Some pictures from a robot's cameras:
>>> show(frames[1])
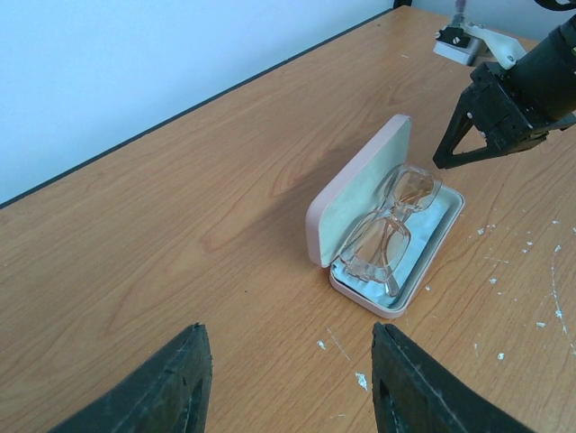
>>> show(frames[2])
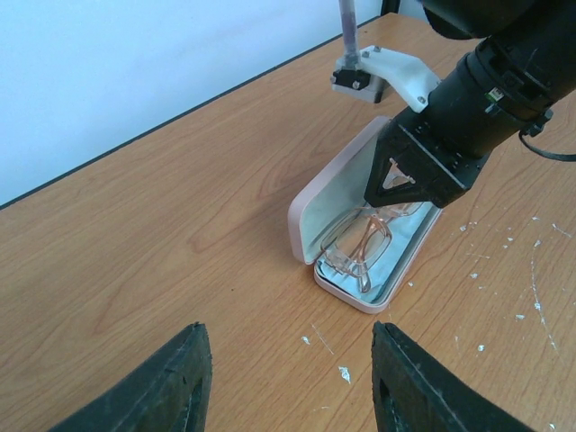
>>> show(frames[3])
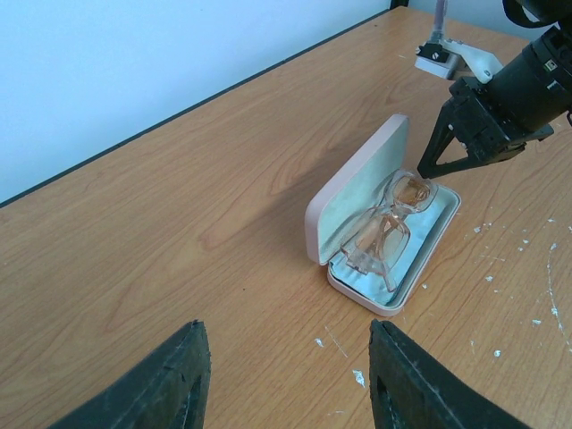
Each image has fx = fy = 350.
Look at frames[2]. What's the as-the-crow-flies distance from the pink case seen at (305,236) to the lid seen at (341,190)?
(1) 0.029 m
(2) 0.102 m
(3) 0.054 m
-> 3
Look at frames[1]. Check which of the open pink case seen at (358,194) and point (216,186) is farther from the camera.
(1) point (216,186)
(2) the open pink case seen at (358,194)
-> 1
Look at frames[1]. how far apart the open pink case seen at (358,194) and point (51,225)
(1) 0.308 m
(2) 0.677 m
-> 1
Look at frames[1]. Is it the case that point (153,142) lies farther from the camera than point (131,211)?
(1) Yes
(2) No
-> 1
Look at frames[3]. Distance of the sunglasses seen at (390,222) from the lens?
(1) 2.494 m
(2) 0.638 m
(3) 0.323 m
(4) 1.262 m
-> 3
